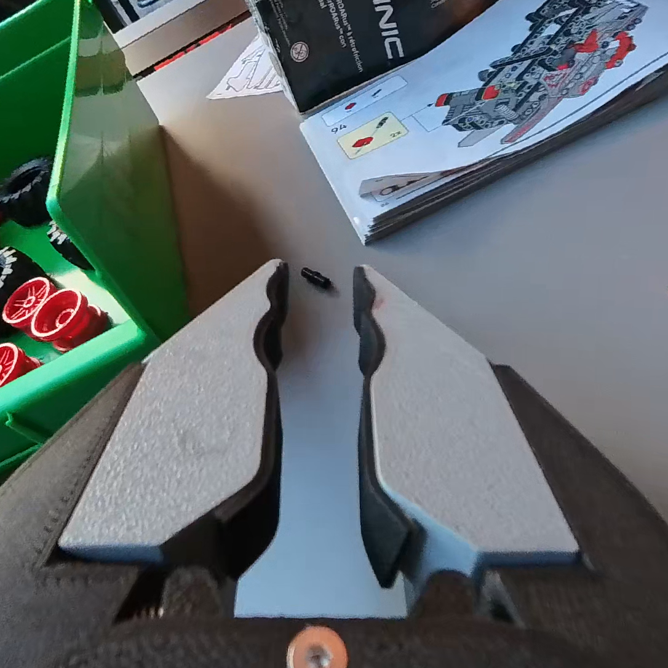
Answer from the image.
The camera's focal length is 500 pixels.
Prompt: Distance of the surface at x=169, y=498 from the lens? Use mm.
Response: Roughly 70 mm.

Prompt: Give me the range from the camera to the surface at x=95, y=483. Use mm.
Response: Roughly 72 mm.

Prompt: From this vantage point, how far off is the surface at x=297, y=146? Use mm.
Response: Roughly 305 mm.

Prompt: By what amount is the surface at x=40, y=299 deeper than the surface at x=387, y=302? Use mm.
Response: Roughly 157 mm.

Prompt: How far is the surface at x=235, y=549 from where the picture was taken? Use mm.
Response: Roughly 72 mm.

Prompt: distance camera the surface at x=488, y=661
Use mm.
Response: Roughly 52 mm.

